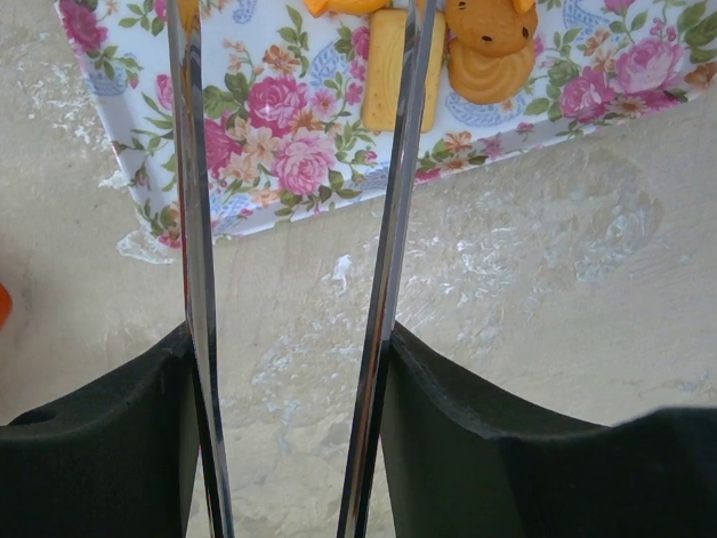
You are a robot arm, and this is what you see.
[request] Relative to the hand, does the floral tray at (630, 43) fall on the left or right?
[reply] right
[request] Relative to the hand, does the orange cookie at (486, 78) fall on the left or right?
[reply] right
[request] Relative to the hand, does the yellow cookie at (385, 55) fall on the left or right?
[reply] right
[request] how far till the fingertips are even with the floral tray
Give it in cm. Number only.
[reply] 15.6
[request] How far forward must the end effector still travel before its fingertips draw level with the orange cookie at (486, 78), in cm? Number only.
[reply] 13.7
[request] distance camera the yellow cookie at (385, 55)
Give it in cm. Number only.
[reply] 23.5
